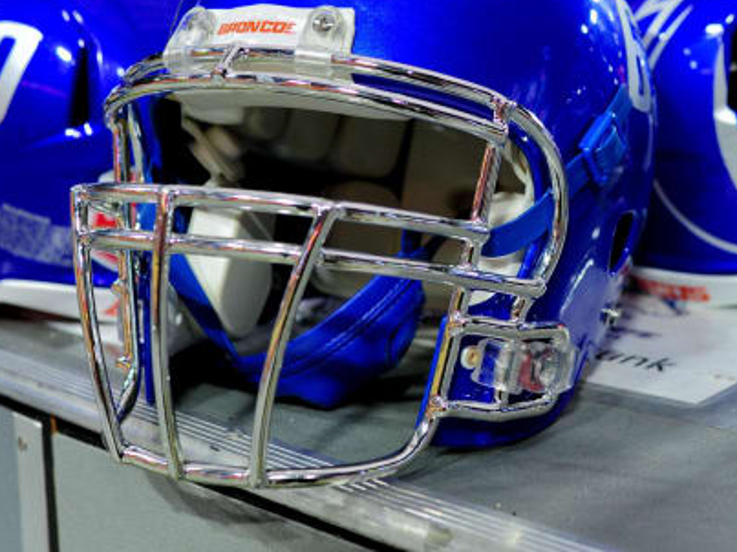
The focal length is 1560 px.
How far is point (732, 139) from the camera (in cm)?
88.4
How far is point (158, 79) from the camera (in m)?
0.69
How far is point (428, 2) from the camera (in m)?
0.70
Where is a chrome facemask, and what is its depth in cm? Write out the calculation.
Location: (308, 256)
Endpoints: (77, 249), (556, 256)
Size in pixels = √((556 - 77)² + (256 - 249)²) = 479 px
True size ≈ 20.8 cm
Depth = focal length × true size / size in pixels = 1560 × 20.8 / 479 = 67.7 cm
